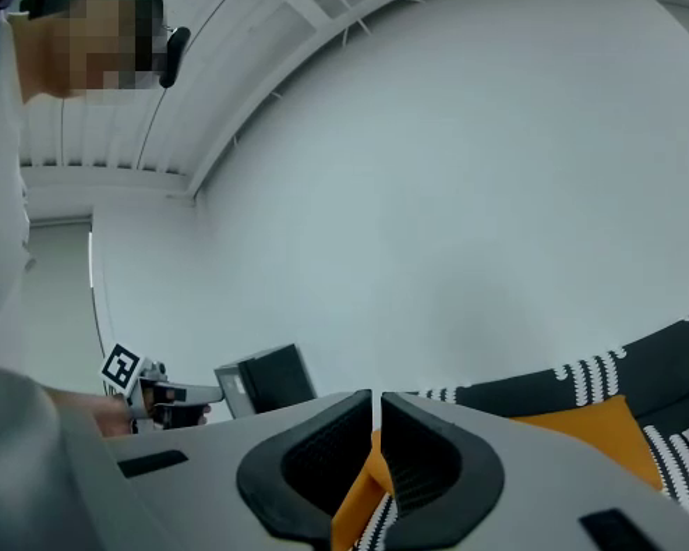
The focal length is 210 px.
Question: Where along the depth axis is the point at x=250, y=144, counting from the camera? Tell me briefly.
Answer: Measured from the camera, the point at x=250, y=144 is 1504mm away.

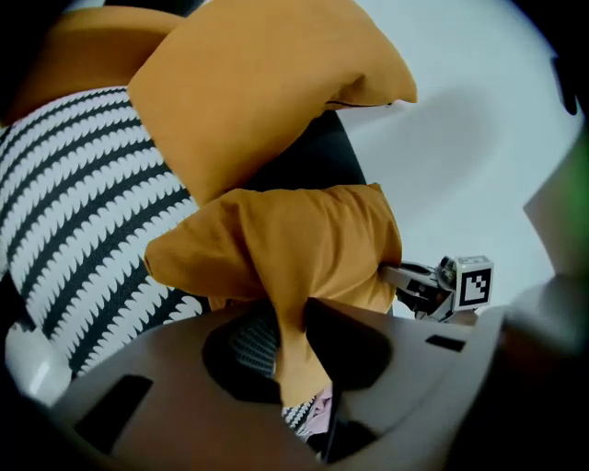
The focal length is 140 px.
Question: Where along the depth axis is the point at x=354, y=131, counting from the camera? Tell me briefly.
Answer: Measured from the camera, the point at x=354, y=131 is 293mm away.

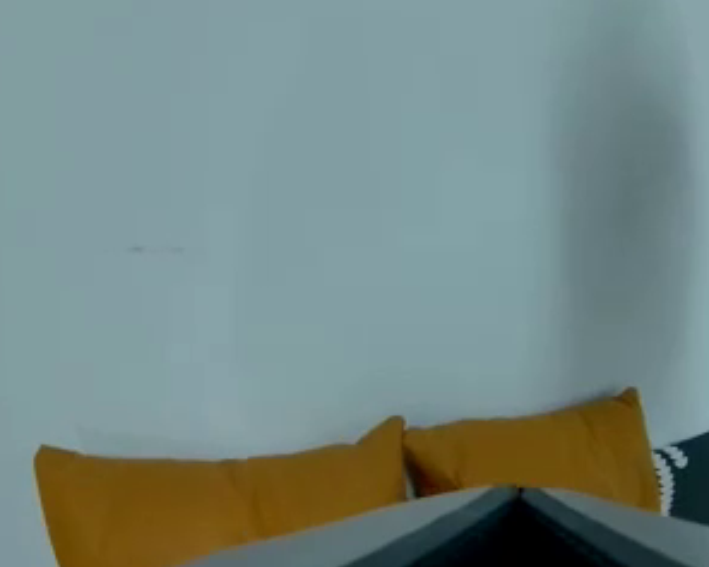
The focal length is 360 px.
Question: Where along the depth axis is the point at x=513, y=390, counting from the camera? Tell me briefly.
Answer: Measured from the camera, the point at x=513, y=390 is 436mm away.

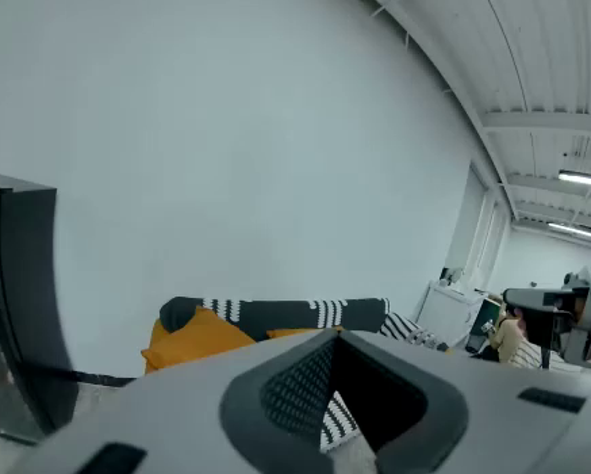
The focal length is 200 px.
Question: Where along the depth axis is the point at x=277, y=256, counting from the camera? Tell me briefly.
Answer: Measured from the camera, the point at x=277, y=256 is 1091mm away.

